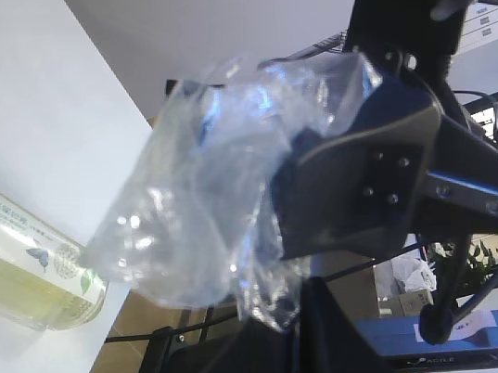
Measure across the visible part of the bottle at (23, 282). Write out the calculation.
Actual size ≈ 7.7 cm
Edges: (3, 314), (57, 231)
Size in the image = sqrt((57 - 3)^2 + (314 - 231)^2) = 99 px
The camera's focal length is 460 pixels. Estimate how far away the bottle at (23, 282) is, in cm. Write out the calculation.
Distance from the camera = focal length * actual size / size in the image = 460 * 7.7 / 99 = 35.8 cm
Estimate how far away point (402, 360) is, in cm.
48.5
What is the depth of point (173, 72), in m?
1.172
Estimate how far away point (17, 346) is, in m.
0.364
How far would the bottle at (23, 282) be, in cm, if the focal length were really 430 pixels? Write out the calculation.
Distance from the camera = focal length * actual size / size in the image = 430 * 7.7 / 99 = 33.4 cm
